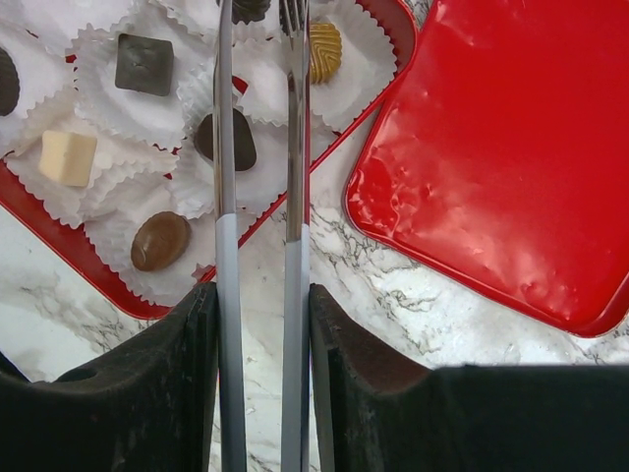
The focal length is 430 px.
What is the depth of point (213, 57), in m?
0.215
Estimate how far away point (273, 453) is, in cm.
26.8
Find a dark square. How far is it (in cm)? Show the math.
Pixel: (143, 65)
Edge pixels: (117, 60), (172, 70)
Span in the image = √((172 - 117)² + (70 - 60)²) = 56 px
True span ≈ 2.8 cm
Depth = focal length × true span / span in the image = 430 × 2.8 / 56 = 21.5 cm
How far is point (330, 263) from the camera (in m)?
0.252
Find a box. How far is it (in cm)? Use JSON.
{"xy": [7, 188], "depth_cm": 20.4}
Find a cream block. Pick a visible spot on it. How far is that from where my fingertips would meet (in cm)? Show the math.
Where the fingertips would meet: at (264, 292), depth ≈ 14.9 cm
Cream block: at (68, 157), depth ≈ 21.2 cm
Forward = object depth - fingertip depth = 21.2 - 14.9 = 6.3 cm
Right of the fingertips ≈ -10.1 cm
Down from the fingertips ≈ -5.9 cm
Straight-line distance = √(forward² + right² + down²) = √(6.3² + (-10.1)² + (-5.9)²) = 13.3 cm
